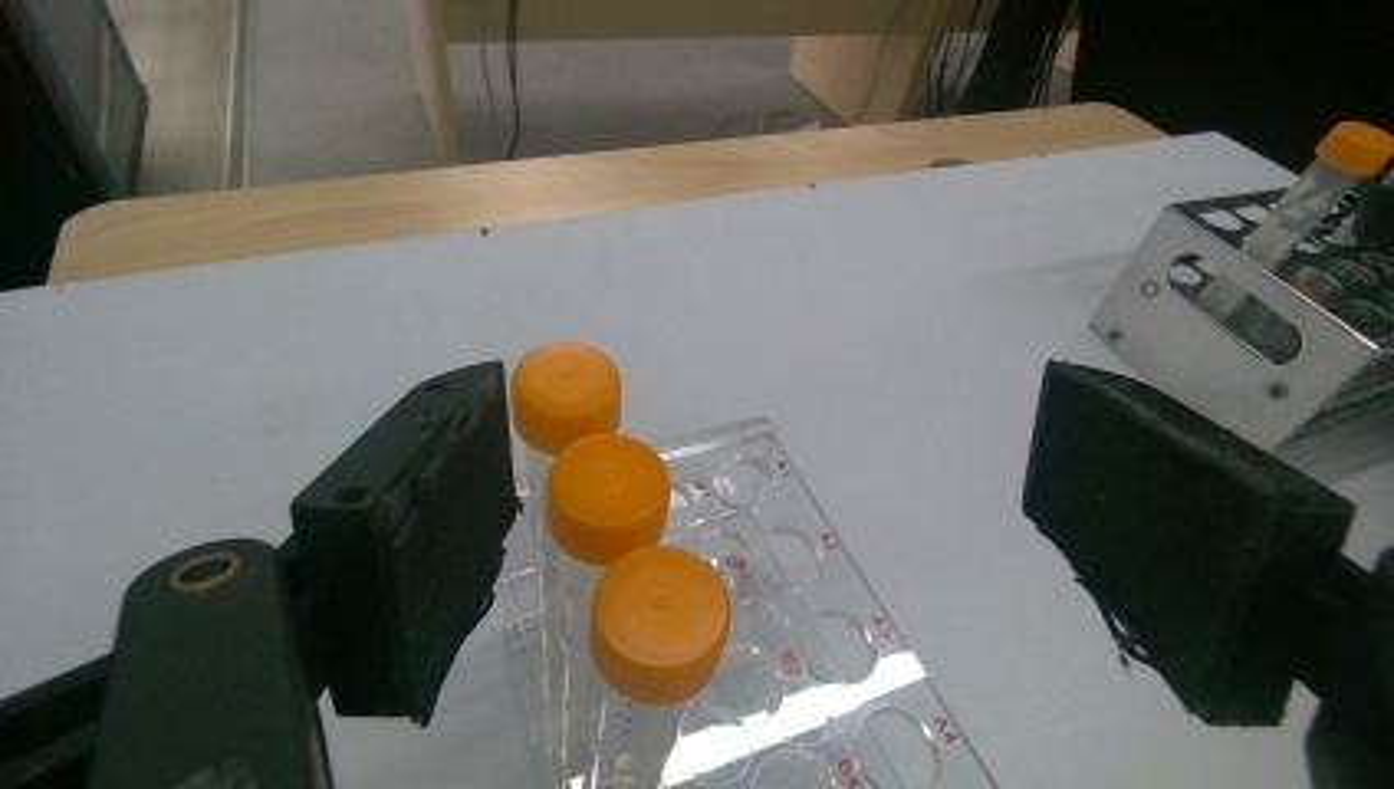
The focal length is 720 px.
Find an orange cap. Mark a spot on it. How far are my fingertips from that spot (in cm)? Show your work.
Where the fingertips would meet: pixel (759, 407), depth ≈ 11.2 cm
Orange cap: pixel (659, 609), depth ≈ 10.4 cm
Forward = object depth − fingertip depth = 10.4 − 11.2 = -0.8 cm
Right of the fingertips ≈ -1.5 cm
Down from the fingertips ≈ 2.9 cm
Distance = √(forward² + right² + down²) = √((-0.8)² + (-1.5)² + 2.9²) = 3.4 cm
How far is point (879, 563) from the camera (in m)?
0.26
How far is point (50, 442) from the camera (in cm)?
25.0
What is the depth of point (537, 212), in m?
0.42
